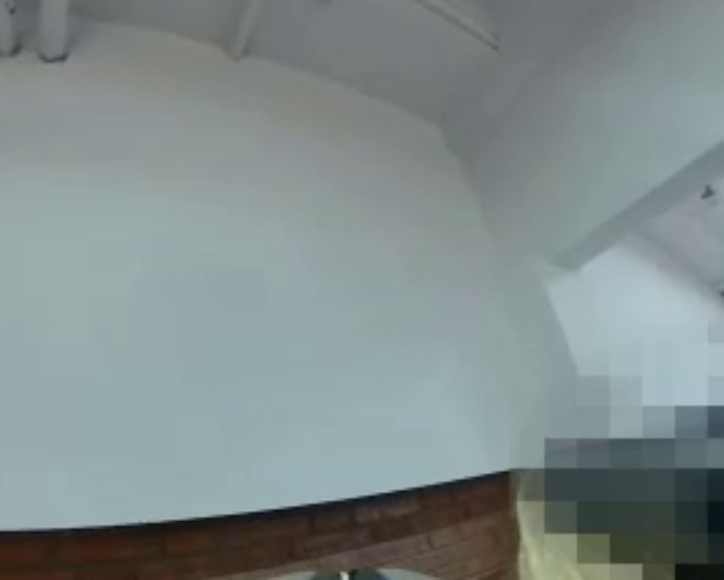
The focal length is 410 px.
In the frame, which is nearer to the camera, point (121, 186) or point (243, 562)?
point (243, 562)

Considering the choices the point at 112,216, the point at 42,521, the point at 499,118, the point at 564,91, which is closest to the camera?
the point at 42,521

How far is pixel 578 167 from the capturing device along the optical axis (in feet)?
4.823

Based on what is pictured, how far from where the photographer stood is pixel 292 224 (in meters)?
1.221

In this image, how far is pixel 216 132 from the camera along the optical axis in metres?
1.265

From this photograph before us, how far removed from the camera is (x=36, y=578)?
55.6 cm

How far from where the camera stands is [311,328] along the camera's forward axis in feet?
3.491

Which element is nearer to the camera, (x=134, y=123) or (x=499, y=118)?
(x=134, y=123)

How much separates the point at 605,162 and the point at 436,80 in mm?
896

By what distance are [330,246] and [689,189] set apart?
1.269 metres

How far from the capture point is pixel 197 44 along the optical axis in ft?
4.826

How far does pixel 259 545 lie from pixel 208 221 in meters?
0.841

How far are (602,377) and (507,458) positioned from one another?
480 mm

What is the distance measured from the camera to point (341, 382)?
1025 millimetres

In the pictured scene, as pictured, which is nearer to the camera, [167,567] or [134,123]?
[167,567]

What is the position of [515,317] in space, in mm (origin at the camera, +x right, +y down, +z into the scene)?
(582, 91, 1504)

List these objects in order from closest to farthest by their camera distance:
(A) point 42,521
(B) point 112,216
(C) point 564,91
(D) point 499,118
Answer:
1. (A) point 42,521
2. (B) point 112,216
3. (C) point 564,91
4. (D) point 499,118

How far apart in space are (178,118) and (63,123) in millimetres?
343

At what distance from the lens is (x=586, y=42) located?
1.450 metres

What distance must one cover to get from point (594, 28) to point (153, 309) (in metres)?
1.838

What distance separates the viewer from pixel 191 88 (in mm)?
1318

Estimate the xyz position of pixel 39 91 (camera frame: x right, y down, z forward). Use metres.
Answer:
(-0.933, -0.633, 1.004)

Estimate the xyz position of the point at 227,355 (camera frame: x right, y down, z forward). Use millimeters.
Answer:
(-310, 144, 904)
